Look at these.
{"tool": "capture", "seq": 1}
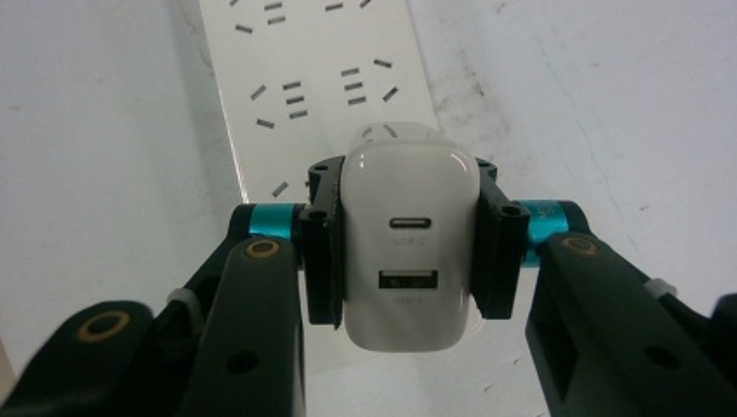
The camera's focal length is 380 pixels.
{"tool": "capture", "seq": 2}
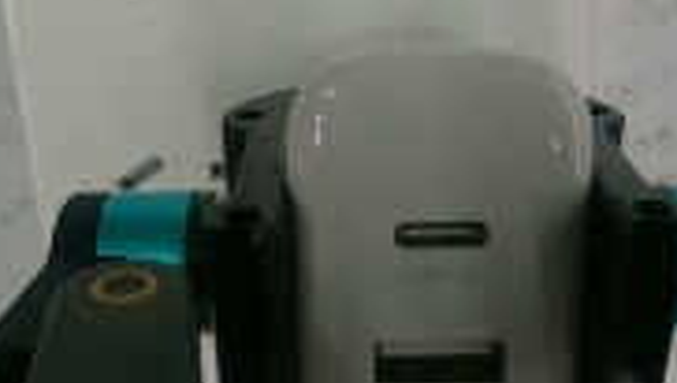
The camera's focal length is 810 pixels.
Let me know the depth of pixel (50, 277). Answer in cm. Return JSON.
{"estimate_cm": 8.9}

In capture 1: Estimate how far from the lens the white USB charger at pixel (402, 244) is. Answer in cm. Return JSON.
{"estimate_cm": 9.5}

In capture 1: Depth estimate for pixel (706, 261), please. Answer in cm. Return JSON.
{"estimate_cm": 18.1}

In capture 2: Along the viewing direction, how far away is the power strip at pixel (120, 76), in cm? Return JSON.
{"estimate_cm": 11.5}

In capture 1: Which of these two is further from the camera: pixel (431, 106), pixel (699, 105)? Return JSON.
{"estimate": "pixel (699, 105)"}

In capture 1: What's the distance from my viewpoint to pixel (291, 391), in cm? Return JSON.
{"estimate_cm": 4.7}

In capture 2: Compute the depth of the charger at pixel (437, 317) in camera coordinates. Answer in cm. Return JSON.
{"estimate_cm": 9.3}

